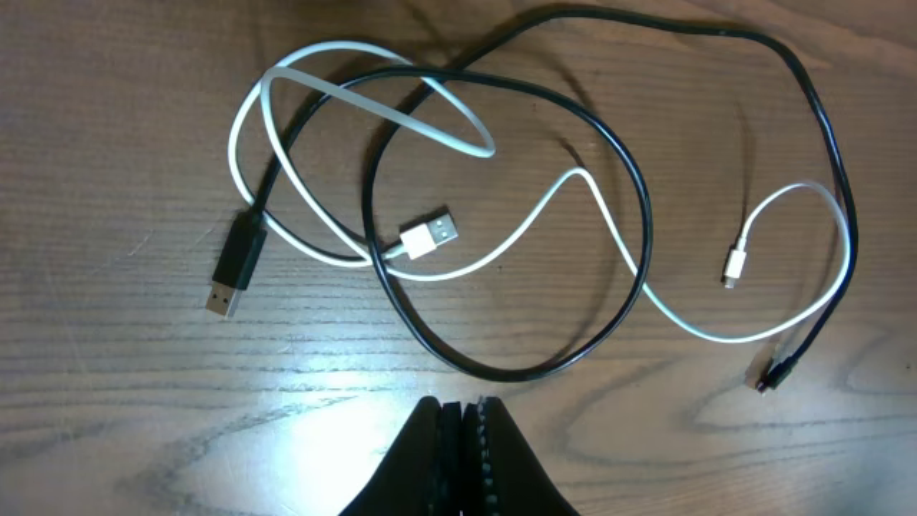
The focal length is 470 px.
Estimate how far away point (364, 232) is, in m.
0.213
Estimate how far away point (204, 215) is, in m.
0.196
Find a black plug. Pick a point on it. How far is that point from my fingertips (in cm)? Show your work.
Where the fingertips would meet: at (457, 424), depth: about 9.5 cm
Black plug: at (247, 235), depth: about 19.5 cm
Ahead = object depth - fingertip depth = 19.5 - 9.5 = 10.0 cm
Right of the fingertips: about -9.0 cm
Down from the fingertips: about -4.4 cm
Straight-line distance = sqrt(ahead^2 + right^2 + down^2) = sqrt(10.0^2 + (-9.0)^2 + (-4.4)^2) = 14.2 cm
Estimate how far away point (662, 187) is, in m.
0.263
